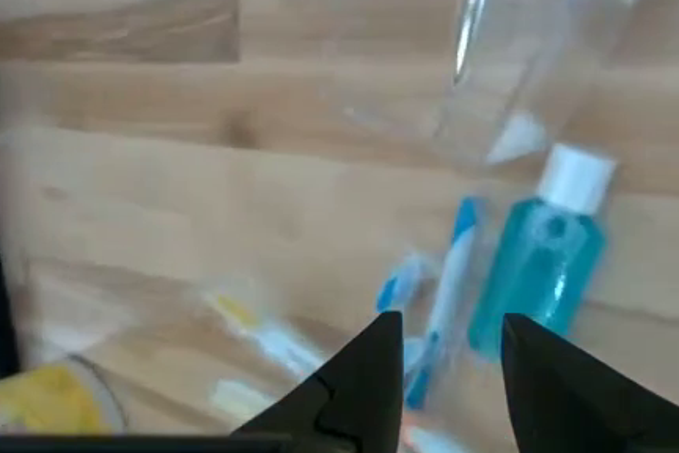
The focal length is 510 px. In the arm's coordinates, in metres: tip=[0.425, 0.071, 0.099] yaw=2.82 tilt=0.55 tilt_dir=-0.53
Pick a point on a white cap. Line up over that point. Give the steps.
White cap: at (580, 170)
Spot straight below the gripper: (562, 242)
Error right in the picture ≈ 0.004 m
Error up in the picture ≈ 0.027 m
Picture right, in the arm's axes = (cos(yaw), sin(yaw)) = (cos(2.82), sin(2.82)) = (-0.949, 0.316)
Picture up, in the arm's axes = (-sin(yaw), cos(yaw)) = (-0.316, -0.949)
Move = error right · picture right + error up · picture up = 0.004 · (-0.949, 0.316) + 0.027 · (-0.316, -0.949) = (-0.012, -0.024) m
Target = tip + move = (0.425, 0.071) + (-0.012, -0.024) = (0.413, 0.047) m
Length of the move = √((-0.012)² + (-0.024)²) = 0.027 m
Already lined up (within 0.02 m)? 0.027 ≥ 0.02, so no
